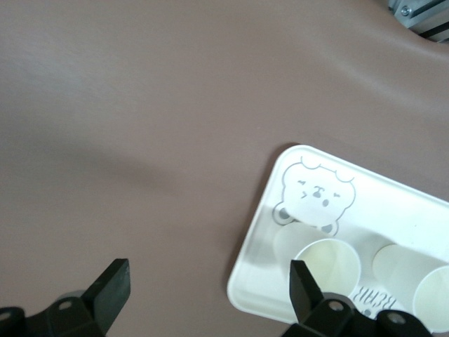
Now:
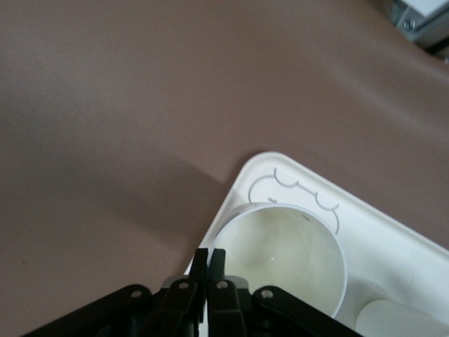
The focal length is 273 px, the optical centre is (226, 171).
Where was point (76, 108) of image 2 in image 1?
[133, 132]
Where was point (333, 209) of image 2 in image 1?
[350, 181]
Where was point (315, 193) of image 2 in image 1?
[335, 170]
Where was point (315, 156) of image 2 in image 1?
[332, 140]
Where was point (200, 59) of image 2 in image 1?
[228, 72]
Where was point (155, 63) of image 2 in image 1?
[191, 82]
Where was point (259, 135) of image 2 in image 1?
[285, 131]
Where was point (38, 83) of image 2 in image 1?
[98, 115]
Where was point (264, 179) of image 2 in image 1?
[293, 166]
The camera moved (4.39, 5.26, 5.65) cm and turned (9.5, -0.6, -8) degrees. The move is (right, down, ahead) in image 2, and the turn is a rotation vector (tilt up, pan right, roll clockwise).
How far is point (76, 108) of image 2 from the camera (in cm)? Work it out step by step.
Same point in image 1: (133, 132)
Lens distortion: small
Corrected for the turn = (133, 132) rotated by (-9.5, 0.6, 8) degrees = (140, 165)
Parallax in x = 140 − 76 = 64 px
Pixels from centre = 140 − 226 = -86 px
Depth = (focal length × move right − pixels from centre × move ahead) / parallax = (273 × 4.39 − (-86) × 5.65) / 64 = (1198.47 − (-485.9)) / 64 = 1684.37 / 64 = 26.3 cm
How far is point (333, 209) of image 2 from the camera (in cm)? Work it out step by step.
Same point in image 1: (350, 181)
Lens distortion: small
Corrected for the turn = (350, 181) rotated by (-9.5, 0.6, 8) degrees = (351, 245)
Parallax in y = 245 − 209 = 36 px
Pixels from centre = 245 − 171 = 74 px
Depth = (focal length × move down − pixels from centre × move ahead) / parallax = (273 × 5.26 − 74 × 5.65) / 36 = (1435.98 − 418.1) / 36 = 1017.88 / 36 = 28.3 cm
